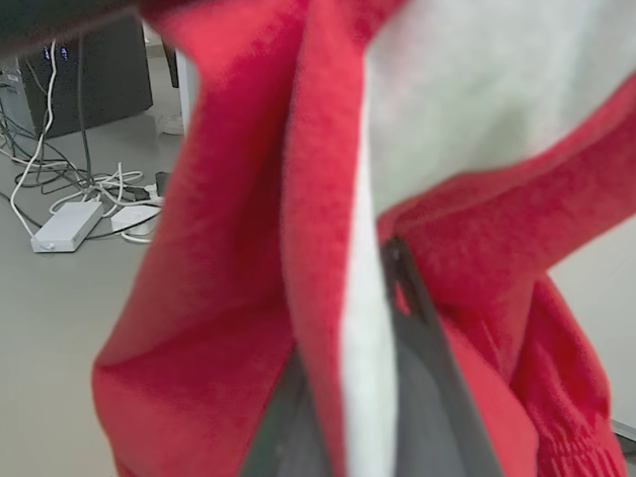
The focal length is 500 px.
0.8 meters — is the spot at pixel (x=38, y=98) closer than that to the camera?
nope
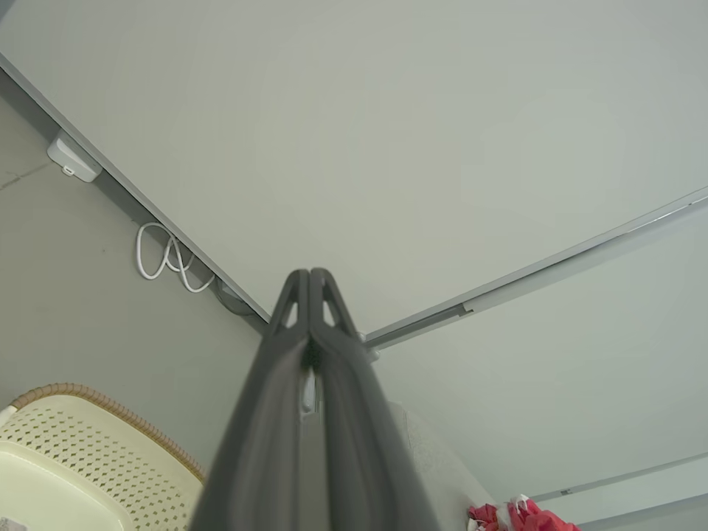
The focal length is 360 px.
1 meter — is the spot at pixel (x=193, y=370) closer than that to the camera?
yep
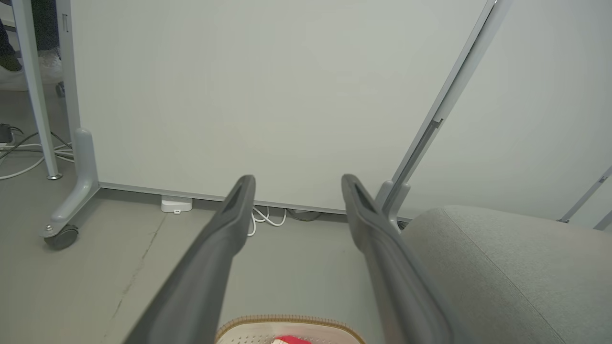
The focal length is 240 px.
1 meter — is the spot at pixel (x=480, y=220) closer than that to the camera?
yep
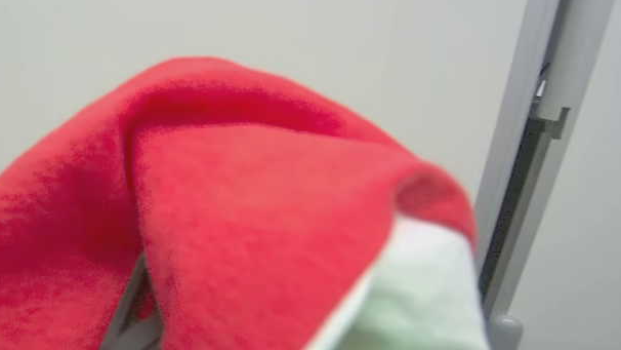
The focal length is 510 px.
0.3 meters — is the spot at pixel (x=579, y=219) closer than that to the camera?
nope
